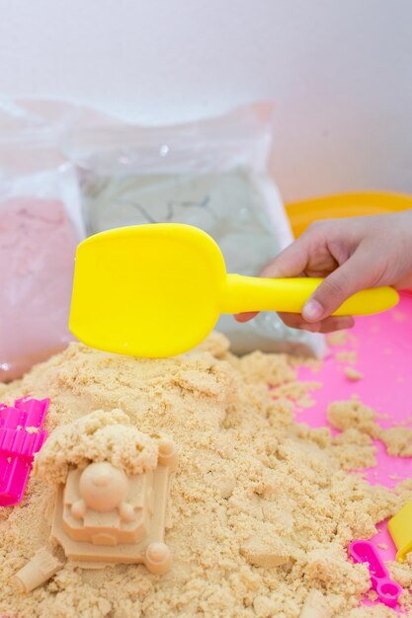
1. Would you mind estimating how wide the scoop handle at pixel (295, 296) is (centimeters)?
Probably around 2.1 cm.
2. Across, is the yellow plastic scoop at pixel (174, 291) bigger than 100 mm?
no
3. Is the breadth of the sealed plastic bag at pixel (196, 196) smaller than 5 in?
no
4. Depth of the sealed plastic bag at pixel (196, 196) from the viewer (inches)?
32.8 in.
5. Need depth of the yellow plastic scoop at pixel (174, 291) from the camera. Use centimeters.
I'd estimate 61.8 cm.
